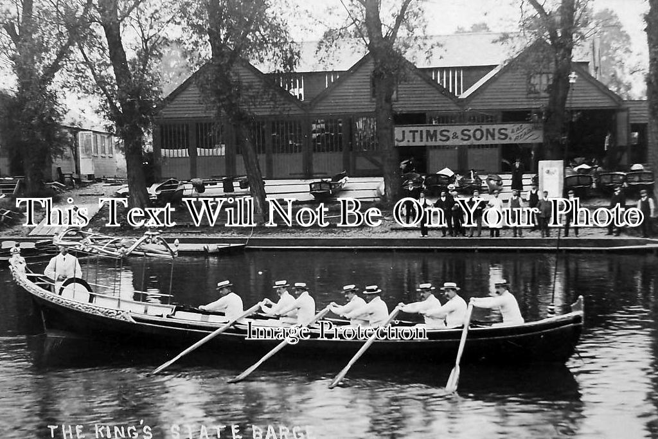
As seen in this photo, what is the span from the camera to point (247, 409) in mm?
13711

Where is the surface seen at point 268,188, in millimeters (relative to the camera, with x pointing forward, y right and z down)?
(44010, -3447, -1788)

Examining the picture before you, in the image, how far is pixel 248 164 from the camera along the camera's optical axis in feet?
126

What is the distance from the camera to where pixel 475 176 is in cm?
4034

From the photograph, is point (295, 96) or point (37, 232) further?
point (295, 96)

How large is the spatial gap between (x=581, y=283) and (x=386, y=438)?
14.5 meters

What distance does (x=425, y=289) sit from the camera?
16.5 m

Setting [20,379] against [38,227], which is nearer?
[20,379]

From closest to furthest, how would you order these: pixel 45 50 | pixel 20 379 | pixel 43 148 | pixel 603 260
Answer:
pixel 20 379
pixel 603 260
pixel 45 50
pixel 43 148

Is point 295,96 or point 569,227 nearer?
point 569,227

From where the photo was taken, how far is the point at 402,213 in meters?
36.8

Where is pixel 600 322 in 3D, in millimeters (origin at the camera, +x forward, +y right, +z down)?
(19328, 6777, 2566)

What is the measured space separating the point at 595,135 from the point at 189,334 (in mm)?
35006

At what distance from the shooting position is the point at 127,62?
37284 millimetres

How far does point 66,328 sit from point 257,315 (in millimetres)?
4804

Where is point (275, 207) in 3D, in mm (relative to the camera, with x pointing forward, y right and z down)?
(38255, -2648, -571)

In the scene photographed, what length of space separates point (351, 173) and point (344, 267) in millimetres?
17945

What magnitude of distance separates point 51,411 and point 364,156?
34.0 metres

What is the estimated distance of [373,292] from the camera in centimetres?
1639

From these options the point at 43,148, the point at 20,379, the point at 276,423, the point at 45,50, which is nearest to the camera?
the point at 276,423

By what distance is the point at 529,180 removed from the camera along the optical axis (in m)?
42.8

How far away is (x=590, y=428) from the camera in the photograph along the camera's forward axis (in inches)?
489

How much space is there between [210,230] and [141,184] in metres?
4.54
